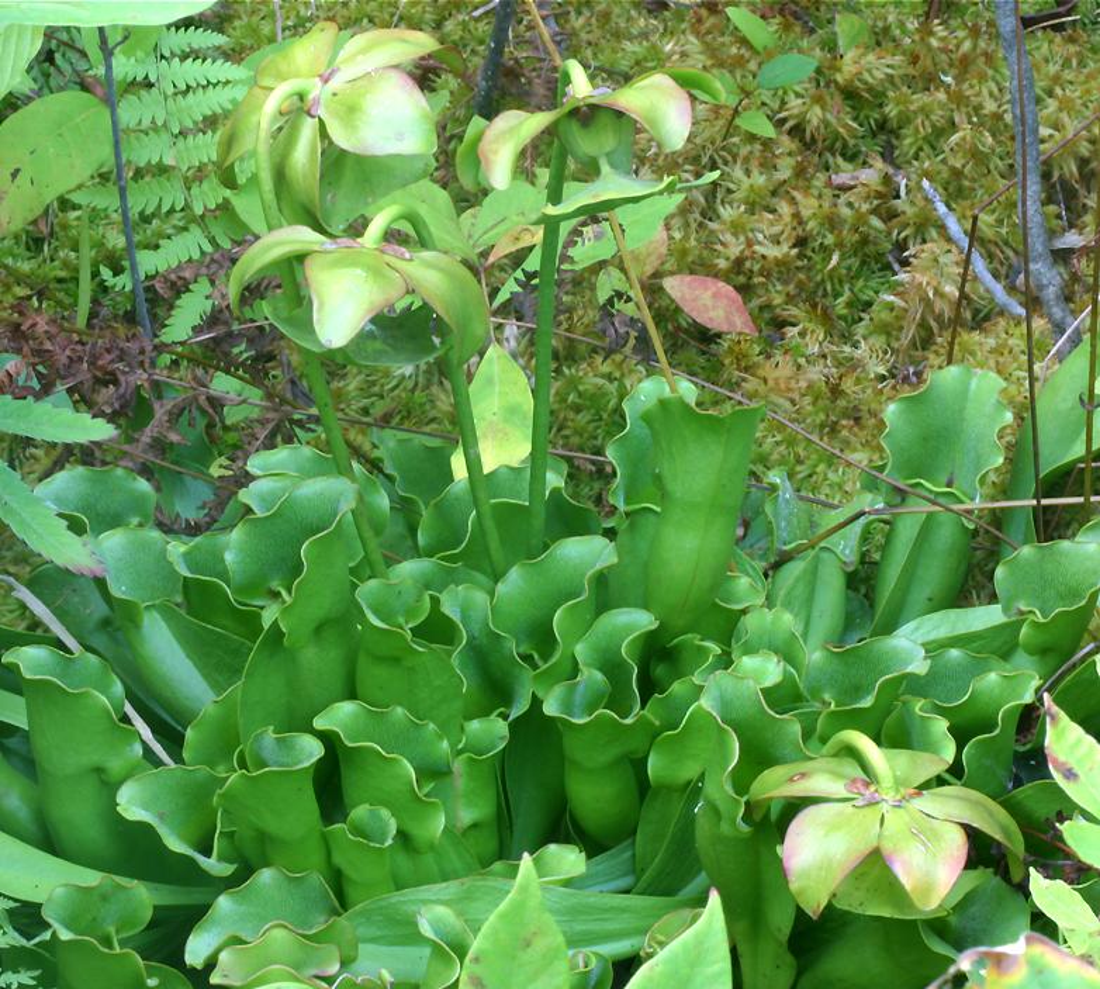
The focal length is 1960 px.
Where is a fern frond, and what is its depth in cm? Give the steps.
Position in the image: (138, 194)
Opposite edges: (72, 199), (186, 193)
Apparent span = sqrt((186 - 72)**2 + (199 - 193)**2) = 114 px
Real span ~ 3.6 cm
Depth = focal length * real span / apparent span = 1960 * 3.6 / 114 = 61.9 cm
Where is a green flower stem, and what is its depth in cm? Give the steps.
Position in the image: (294, 298)
Opposite edges: (269, 96), (374, 573)
Apparent span = sqrt((374 - 269)**2 + (573 - 96)**2) = 488 px
Real span ~ 12.0 cm
Depth = focal length * real span / apparent span = 1960 * 12.0 / 488 = 48.2 cm
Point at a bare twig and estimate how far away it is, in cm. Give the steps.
Position in the image: (121, 189)
Opposite edges: (101, 28), (146, 338)
Apparent span = sqrt((146 - 101)**2 + (338 - 28)**2) = 313 px
Real span ~ 9.6 cm
Depth = focal length * real span / apparent span = 1960 * 9.6 / 313 = 60.1 cm
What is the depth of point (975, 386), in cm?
55.6
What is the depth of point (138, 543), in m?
0.52
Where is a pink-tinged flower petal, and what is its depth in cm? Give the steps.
Position in the image: (391, 51)
Opposite edges: (336, 56), (453, 48)
Apparent span = sqrt((453 - 336)**2 + (56 - 48)**2) = 117 px
Real span ~ 2.7 cm
Depth = focal length * real span / apparent span = 1960 * 2.7 / 117 = 45.2 cm
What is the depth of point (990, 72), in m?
0.73
